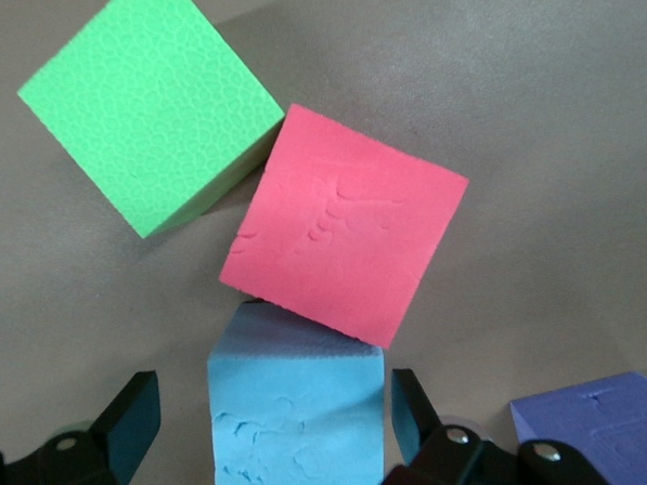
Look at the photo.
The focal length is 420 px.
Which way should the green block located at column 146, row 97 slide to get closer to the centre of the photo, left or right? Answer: Right
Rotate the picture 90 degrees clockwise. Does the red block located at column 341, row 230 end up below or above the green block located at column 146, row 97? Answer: Below
